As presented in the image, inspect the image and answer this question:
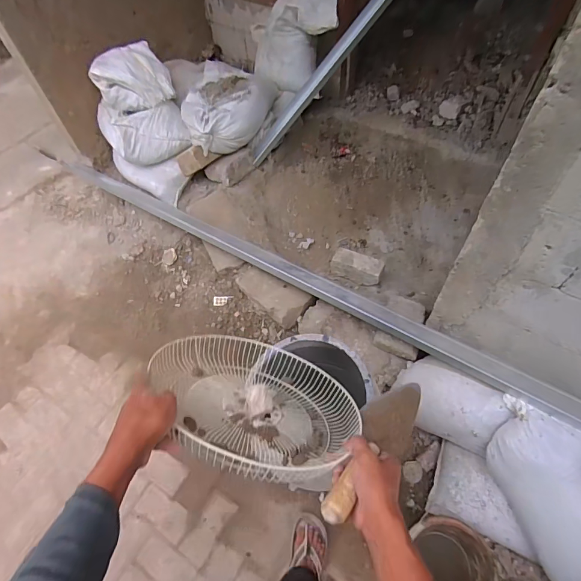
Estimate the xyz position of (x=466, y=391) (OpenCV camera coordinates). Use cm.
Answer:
(51.6, 29.7, 112.8)

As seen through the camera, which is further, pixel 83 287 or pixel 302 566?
pixel 83 287

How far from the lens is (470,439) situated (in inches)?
44.38

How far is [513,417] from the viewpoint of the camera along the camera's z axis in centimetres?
105.5

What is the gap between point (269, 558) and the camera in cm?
118.1

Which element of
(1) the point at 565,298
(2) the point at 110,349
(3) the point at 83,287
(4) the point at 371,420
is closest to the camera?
(4) the point at 371,420

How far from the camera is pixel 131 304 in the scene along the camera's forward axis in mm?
1724

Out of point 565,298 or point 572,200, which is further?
point 565,298

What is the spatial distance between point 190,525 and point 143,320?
831 mm

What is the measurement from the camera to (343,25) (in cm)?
167.8

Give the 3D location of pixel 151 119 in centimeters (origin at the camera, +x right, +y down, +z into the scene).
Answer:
(-61.3, -75.1, 169.4)

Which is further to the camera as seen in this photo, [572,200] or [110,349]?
[110,349]

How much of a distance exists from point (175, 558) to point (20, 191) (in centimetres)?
216.6

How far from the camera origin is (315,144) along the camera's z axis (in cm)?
198.1

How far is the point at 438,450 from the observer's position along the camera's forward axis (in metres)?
1.277

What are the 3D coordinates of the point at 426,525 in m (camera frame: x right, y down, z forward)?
(0.384, 0.662, 1.085)

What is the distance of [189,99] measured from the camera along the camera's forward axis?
1718 mm

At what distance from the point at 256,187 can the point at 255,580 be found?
1509 millimetres

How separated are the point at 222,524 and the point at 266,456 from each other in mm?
899

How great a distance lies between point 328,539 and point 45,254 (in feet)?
5.901

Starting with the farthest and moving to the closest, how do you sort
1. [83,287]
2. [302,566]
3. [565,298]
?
[83,287] → [302,566] → [565,298]

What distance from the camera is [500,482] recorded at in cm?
107.8

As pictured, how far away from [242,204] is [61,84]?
0.909m
